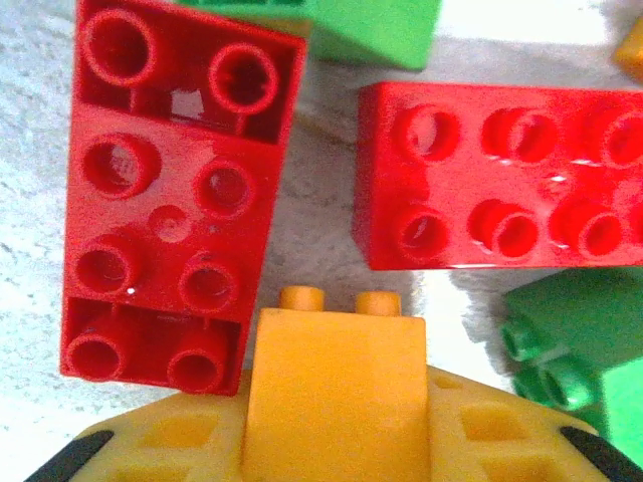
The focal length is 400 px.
What is the depth value of the spot at (594, 356)?
[a] 71 mm
[b] 36 mm

[a] 71 mm

What's the camera's distance to the spot at (220, 401)?
[a] 73 mm
[b] 128 mm

[a] 73 mm

Tell me the distance from the viewpoint to the spot at (197, 239).
[a] 62 mm
[b] 30 mm

[a] 62 mm

What distance is the spot at (98, 261) from the camera at?
[a] 62 mm
[b] 95 mm
[c] 27 mm
[d] 41 mm

[a] 62 mm

Less than 100 mm between the lens and the spot at (228, 358)?
[a] No
[b] Yes

[b] Yes

What's the depth of the spot at (468, 55) in this frame?
[a] 49 mm
[b] 31 mm
[c] 124 mm
[d] 78 mm

[d] 78 mm

Say the depth of the spot at (463, 167).
[a] 39 mm
[b] 65 mm
[c] 109 mm
[d] 184 mm

[b] 65 mm

